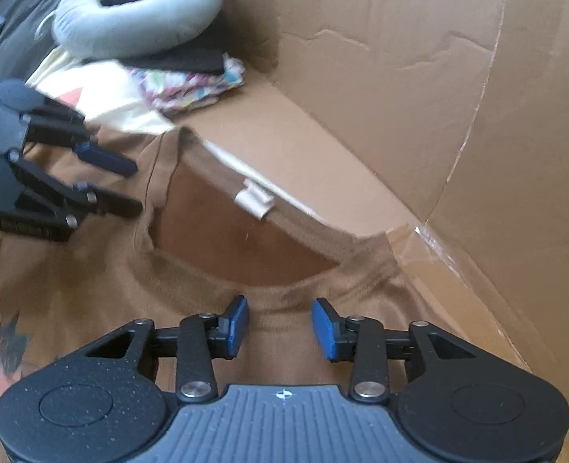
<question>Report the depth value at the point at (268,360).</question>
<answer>Roughly 0.155 meters.</answer>
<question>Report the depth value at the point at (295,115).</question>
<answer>Roughly 0.352 meters.</answer>
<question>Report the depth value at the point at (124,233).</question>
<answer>Roughly 0.201 meters.</answer>
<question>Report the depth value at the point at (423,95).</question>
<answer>Roughly 0.192 meters.</answer>
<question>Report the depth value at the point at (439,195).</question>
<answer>Roughly 0.213 meters.</answer>
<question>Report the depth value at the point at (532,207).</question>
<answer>Roughly 0.135 meters.</answer>
